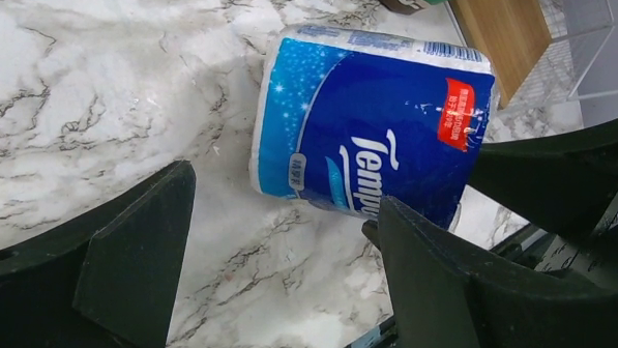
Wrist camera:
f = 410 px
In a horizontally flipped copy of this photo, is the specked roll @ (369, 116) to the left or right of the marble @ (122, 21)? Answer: left
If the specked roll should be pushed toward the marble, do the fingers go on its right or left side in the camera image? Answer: right
